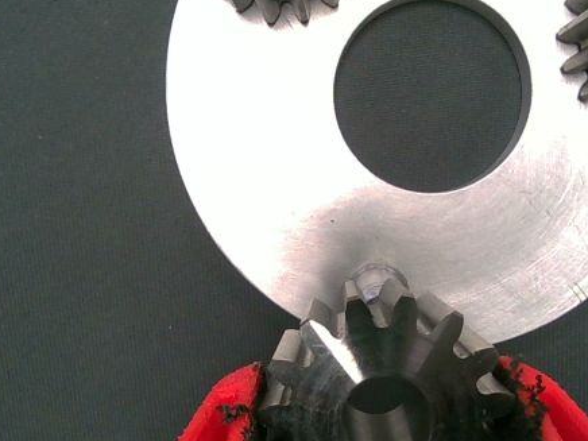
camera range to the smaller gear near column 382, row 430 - 3.4 inches
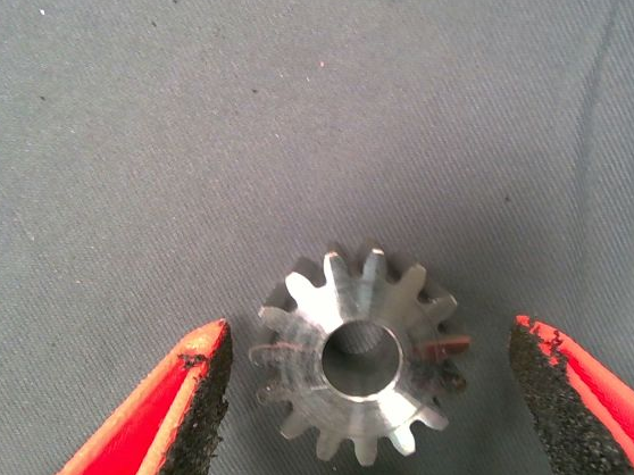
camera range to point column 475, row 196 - 4.1 inches
